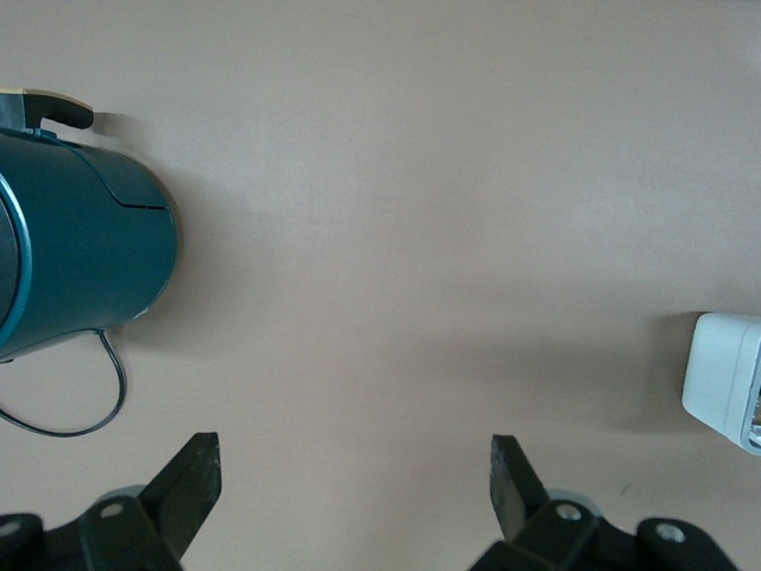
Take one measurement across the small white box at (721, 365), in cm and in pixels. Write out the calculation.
True size: about 14.3 cm
Edges: (721, 314), (721, 432)
Apparent size = 432 - 314 = 118 px
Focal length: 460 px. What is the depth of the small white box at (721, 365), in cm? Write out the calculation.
Distance from the camera = focal length * true size / apparent size = 460 * 14.3 / 118 = 55.7 cm
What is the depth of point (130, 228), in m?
0.49
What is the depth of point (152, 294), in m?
0.58
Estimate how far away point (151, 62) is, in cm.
57.9
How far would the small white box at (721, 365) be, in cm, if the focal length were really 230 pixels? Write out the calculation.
Distance from the camera = focal length * true size / apparent size = 230 * 14.3 / 118 = 27.9 cm
